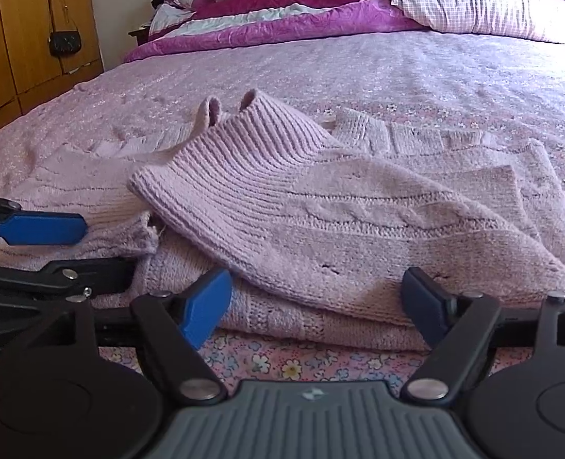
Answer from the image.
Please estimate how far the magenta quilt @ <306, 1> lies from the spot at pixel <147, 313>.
1560mm
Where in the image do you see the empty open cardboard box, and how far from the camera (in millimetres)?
Not visible
